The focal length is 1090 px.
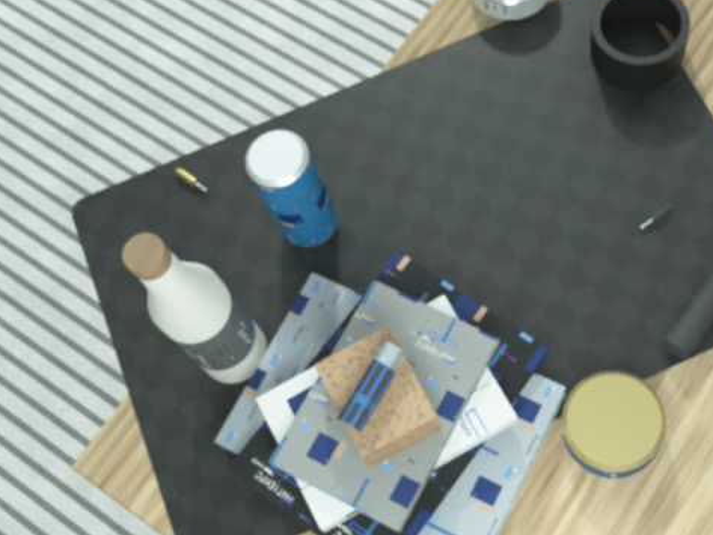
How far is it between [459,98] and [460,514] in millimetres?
404

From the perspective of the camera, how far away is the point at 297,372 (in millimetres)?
952

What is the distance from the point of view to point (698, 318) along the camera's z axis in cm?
90.3

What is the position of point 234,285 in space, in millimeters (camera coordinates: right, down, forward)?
(-112, 17, 1019)

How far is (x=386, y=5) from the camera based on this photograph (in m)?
1.845

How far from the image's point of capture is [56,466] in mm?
1638

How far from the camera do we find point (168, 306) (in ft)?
2.732

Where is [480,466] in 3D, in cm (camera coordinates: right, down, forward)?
(10.2, 16.5, 89.4)

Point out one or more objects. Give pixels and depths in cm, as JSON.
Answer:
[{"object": "bottle", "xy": [196, 311], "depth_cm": 84.4}]

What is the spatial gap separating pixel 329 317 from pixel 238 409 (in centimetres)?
11.1

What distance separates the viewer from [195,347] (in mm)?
887

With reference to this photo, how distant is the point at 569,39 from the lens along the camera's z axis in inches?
41.58

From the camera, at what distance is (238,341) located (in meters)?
0.918
